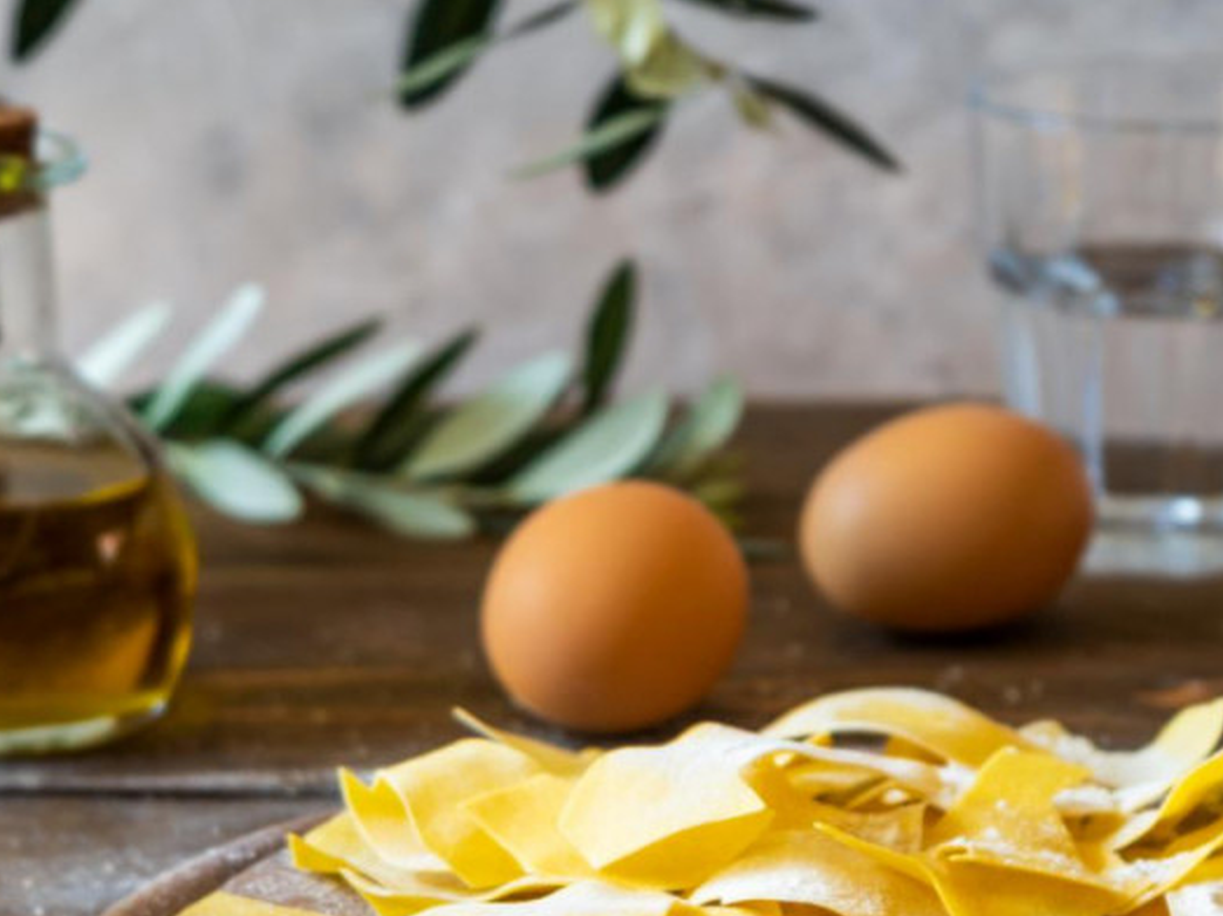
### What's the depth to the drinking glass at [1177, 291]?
It's about 0.941 metres away.

